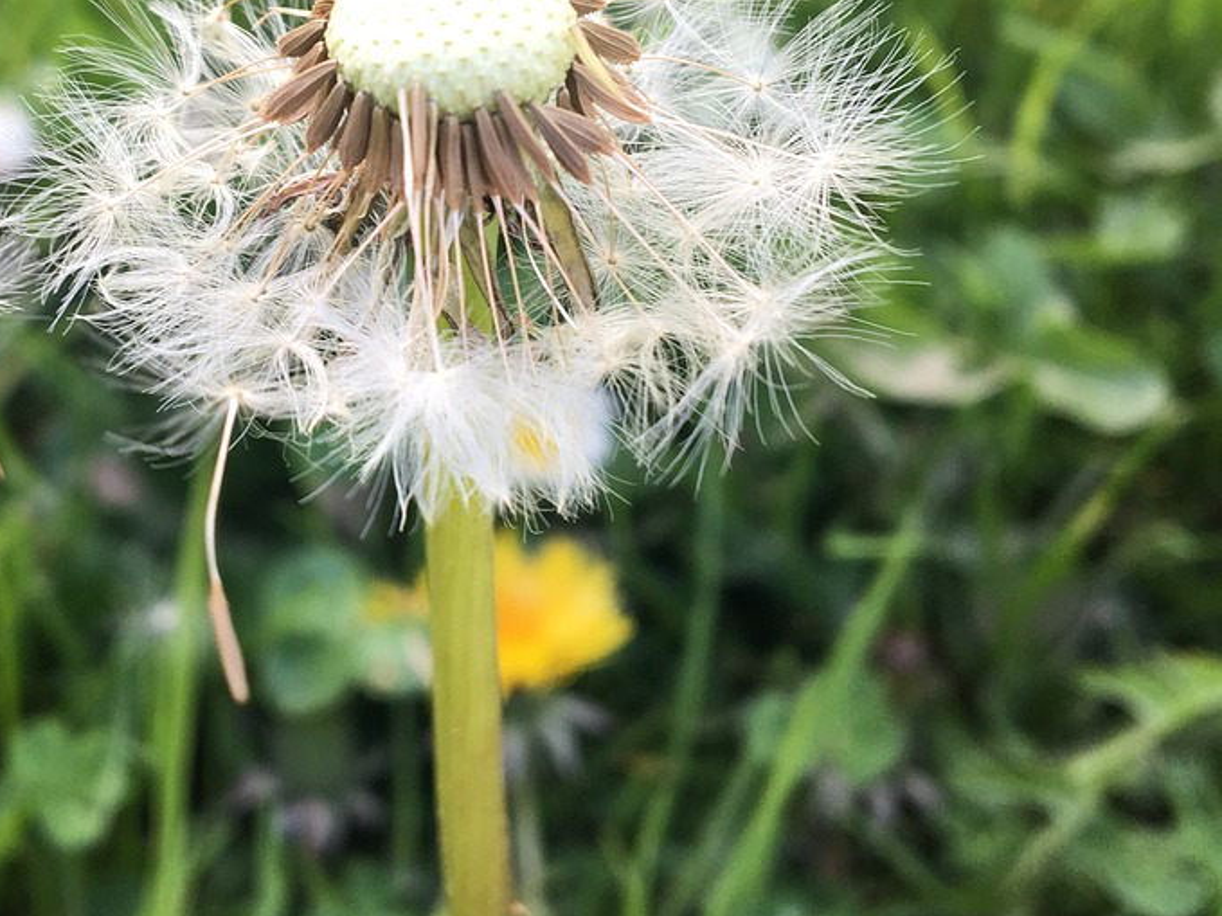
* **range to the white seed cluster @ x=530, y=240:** 5 inches.
